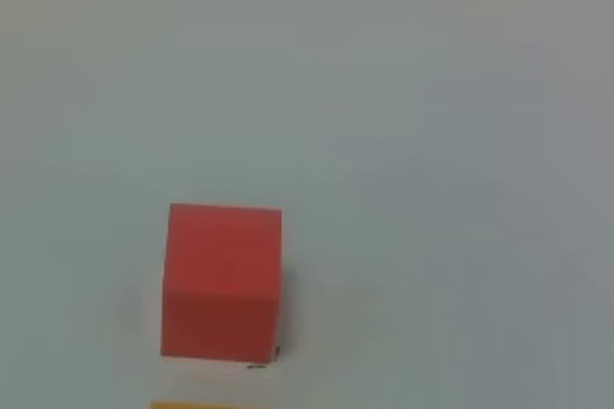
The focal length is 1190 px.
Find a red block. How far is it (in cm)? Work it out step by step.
Location: (221, 269)
Edges: (216, 359), (228, 207)
Size in the image = √((228 − 216)² + (359 − 207)²) = 152 px
True size ≈ 5.5 cm
Depth = focal length × true size / size in the image = 1190 × 5.5 / 152 = 43.1 cm
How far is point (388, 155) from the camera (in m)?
0.503
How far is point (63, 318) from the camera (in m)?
0.450
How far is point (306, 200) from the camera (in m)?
0.487
